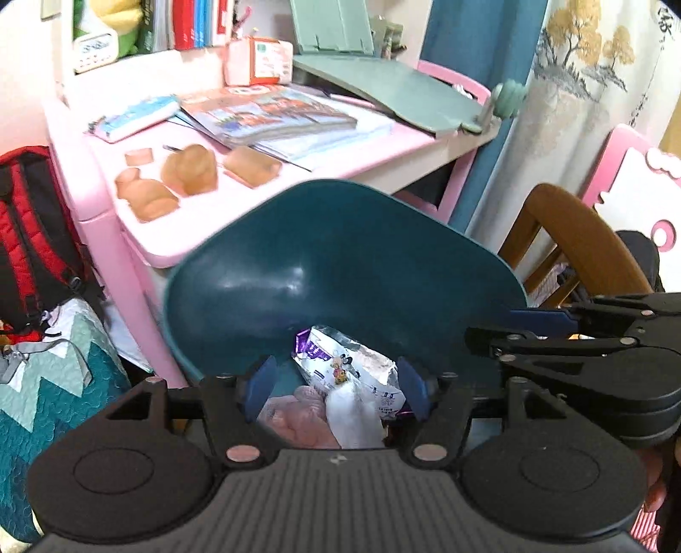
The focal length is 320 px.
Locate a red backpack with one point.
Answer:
(30, 238)

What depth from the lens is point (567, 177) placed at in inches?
33.49

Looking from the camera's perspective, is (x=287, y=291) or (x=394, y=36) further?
(x=394, y=36)

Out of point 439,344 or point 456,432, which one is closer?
point 456,432

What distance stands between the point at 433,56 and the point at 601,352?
117.4 centimetres

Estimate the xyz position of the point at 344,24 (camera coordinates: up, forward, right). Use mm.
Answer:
(678, 634, 16)

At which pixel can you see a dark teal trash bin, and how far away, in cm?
(340, 264), 33.9 cm

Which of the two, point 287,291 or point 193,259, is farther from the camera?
point 287,291

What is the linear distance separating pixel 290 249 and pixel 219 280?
89 mm

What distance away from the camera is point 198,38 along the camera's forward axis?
0.36m

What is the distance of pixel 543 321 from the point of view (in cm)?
16.7

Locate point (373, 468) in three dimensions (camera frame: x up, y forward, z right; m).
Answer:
(-0.036, 0.055, 0.007)

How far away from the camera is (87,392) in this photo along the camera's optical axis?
407 millimetres

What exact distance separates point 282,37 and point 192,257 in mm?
816

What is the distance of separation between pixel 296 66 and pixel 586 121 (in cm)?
92.0

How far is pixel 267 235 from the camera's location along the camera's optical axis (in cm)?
25.2

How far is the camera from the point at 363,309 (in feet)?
1.23

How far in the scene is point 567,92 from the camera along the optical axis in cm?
65.7

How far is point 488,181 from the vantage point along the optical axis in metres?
1.08
